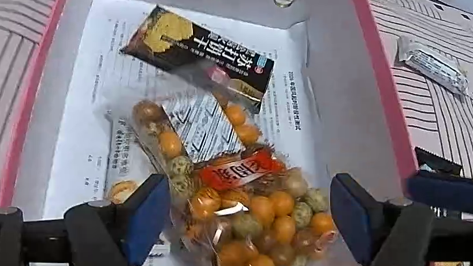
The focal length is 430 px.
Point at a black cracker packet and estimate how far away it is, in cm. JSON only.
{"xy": [168, 39], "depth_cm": 34.6}
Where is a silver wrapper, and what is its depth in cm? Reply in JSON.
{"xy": [443, 71], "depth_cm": 43.6}
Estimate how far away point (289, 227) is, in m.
0.24
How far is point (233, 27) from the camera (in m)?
0.40
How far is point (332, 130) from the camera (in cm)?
32.0
